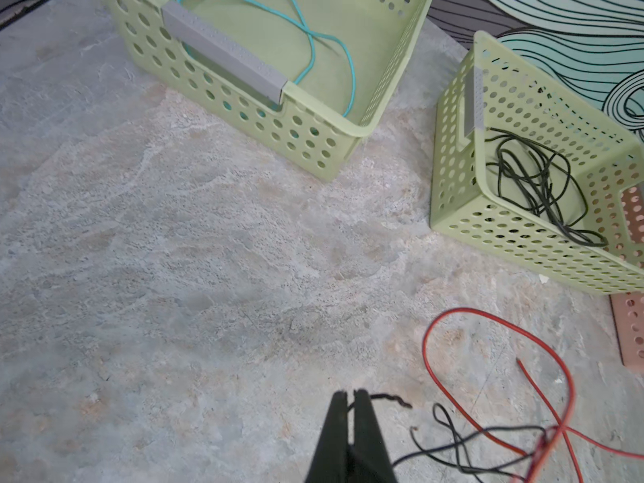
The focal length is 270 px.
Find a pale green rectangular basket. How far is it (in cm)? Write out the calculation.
Location: (501, 93)
Edges: (530, 269), (598, 110)
Size in pixels = √((598 - 530)² + (269 - 110)²) = 173 px
Actual size ≈ 22.4 cm
Depth = focal length · actual size / size in pixels = 270 · 22.4 / 173 = 35.0 cm
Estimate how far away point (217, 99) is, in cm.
22.4
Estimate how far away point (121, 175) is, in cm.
20.4
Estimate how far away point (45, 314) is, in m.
0.166
